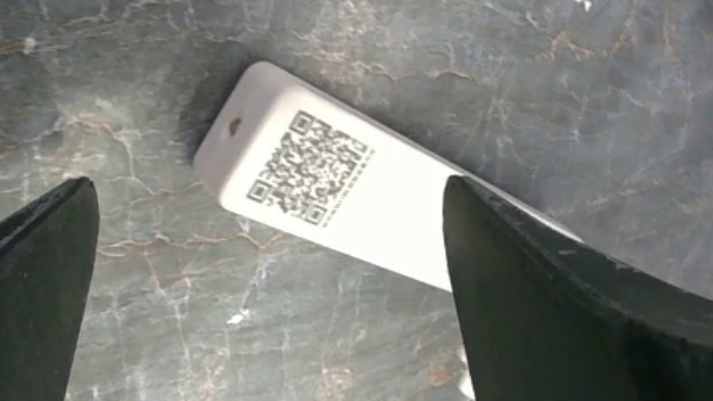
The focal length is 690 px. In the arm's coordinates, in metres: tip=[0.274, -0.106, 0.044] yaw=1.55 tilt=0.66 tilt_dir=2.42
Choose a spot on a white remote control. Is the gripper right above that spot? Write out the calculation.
White remote control: at (301, 163)
Where the gripper would land: (236, 163)
Offset right in the image: about 0.017 m
Offset up in the image: about -0.003 m
Image right, in the arm's axes = (cos(yaw), sin(yaw)) = (cos(1.55), sin(1.55)) = (0.021, 1.000)
Image up, in the arm's axes = (-sin(yaw), cos(yaw)) = (-1.000, 0.021)
Move = offset right * image right + offset up * image up = 0.017 * (0.021, 1.000) + (-0.003) * (-1.000, 0.021) = (0.003, 0.017) m
Goal = tip + move = (0.274, -0.106) + (0.003, 0.017) = (0.277, -0.089) m
Length of the move = sqrt(0.003^2 + 0.017^2) = 0.017 m
Lined up (within 0.02 m)? 0.017 < 0.02, so yes
